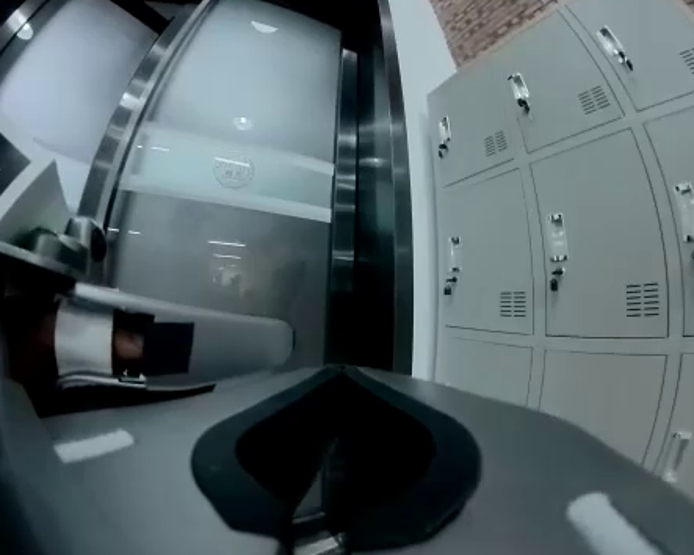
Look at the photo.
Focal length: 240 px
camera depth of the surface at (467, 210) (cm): 62.2
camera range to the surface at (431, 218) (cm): 73.8
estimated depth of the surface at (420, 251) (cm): 70.4
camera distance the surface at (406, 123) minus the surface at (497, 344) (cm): 19.2
